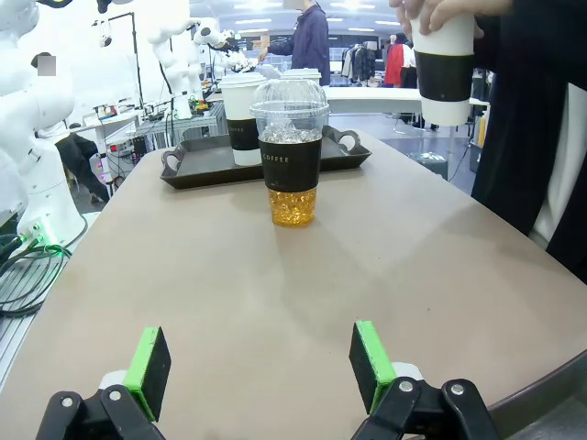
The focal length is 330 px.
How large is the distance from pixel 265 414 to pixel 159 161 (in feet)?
2.239

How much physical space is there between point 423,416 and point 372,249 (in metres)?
0.283

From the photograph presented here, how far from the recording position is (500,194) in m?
0.434

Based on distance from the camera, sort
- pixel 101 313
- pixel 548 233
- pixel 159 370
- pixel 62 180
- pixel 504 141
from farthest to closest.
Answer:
pixel 62 180, pixel 504 141, pixel 548 233, pixel 101 313, pixel 159 370

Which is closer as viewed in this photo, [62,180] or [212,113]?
[62,180]

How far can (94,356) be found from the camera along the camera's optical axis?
9.14 inches

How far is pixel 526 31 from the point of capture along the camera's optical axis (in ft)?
0.970

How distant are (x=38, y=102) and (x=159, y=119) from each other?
184.5 centimetres

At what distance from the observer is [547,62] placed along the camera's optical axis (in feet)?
0.943

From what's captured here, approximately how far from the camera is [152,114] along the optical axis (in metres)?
2.371

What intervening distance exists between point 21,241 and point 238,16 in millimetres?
6108

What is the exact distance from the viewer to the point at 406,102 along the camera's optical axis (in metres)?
1.818

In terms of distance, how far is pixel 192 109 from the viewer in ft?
7.516

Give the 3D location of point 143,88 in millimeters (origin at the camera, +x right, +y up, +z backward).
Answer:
(-1185, 1117, -2283)

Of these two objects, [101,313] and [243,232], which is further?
[243,232]

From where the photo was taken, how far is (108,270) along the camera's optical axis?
1.134 ft

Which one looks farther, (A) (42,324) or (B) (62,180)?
(B) (62,180)

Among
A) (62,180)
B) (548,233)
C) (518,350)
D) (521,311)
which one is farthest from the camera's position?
(62,180)

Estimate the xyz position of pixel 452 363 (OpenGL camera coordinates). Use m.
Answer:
(0.118, -0.100, -0.214)

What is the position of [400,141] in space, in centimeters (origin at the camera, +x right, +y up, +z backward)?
(138.4, 114.2, -406.6)

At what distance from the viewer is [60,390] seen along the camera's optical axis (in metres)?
0.196

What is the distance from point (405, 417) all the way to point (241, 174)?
1.705 feet

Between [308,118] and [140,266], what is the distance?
249 mm
